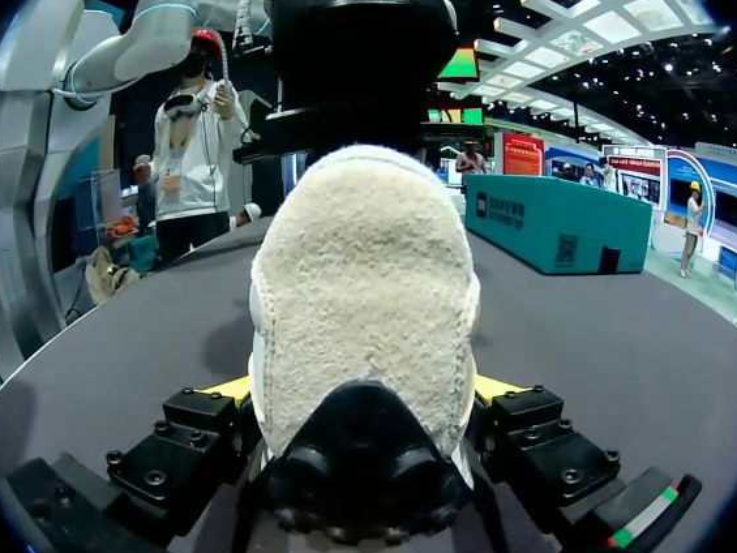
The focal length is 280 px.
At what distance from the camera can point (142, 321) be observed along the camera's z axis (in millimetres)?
215

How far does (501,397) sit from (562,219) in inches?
13.82

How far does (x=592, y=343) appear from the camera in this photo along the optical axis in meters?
0.177

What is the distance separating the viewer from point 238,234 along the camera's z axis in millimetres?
647

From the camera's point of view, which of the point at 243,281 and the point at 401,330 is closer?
the point at 401,330

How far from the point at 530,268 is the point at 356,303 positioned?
0.404 m

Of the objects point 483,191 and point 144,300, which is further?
point 483,191

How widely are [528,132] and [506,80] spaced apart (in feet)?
5.207

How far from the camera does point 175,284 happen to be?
1.028 ft

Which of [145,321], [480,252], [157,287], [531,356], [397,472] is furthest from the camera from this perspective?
[480,252]

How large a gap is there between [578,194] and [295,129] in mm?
384

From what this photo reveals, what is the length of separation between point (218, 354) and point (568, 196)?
44.4 cm

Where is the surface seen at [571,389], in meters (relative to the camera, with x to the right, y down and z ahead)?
(0.135, 0.075, 0.135)

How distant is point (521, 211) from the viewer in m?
0.403

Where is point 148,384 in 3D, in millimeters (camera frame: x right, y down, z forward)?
(-153, 75, 136)

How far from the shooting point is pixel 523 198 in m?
0.391

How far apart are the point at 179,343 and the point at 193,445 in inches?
6.94

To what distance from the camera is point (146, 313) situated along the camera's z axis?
23.2 cm

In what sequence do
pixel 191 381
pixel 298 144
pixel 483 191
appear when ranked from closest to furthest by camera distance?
pixel 298 144 → pixel 191 381 → pixel 483 191

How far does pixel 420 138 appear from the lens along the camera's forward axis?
128mm

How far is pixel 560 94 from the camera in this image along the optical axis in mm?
4612

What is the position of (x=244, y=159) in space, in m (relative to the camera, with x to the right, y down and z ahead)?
(-0.066, -0.063, 0.128)

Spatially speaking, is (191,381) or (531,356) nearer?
(191,381)
